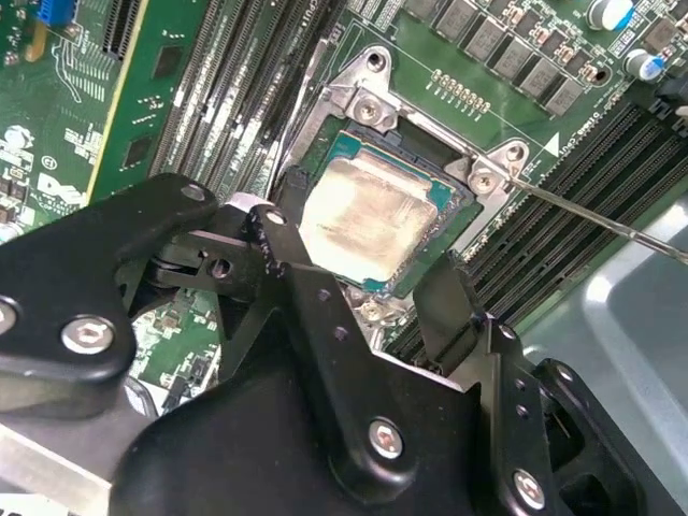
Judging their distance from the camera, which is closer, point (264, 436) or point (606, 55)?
point (264, 436)

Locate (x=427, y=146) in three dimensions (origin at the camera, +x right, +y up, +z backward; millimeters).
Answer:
(29, 37, -143)

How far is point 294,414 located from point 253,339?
0.098 feet

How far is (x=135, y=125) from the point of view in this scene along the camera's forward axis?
120 millimetres

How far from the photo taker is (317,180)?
0.482 ft

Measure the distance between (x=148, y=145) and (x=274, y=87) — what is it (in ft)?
0.144

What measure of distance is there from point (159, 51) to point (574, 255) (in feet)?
0.517

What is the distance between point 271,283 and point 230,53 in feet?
0.253

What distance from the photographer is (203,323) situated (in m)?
0.194

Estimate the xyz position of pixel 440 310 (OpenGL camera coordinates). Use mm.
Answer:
(30, -17, -132)

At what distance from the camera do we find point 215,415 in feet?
0.198

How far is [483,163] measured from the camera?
141 millimetres

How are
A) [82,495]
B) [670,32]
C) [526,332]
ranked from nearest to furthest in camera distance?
[82,495]
[670,32]
[526,332]

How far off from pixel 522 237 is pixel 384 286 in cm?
5.7

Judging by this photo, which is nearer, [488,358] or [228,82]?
[488,358]

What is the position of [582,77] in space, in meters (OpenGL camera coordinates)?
(0.074, 0.055, -0.129)

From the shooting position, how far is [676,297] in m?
0.143

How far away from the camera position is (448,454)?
7.4 centimetres

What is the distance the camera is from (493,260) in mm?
166

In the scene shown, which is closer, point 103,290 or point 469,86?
point 103,290

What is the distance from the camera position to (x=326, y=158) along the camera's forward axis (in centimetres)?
14.4

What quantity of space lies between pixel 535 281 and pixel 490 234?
0.098 ft

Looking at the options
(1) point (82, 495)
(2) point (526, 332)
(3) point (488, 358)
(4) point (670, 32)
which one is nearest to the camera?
(1) point (82, 495)
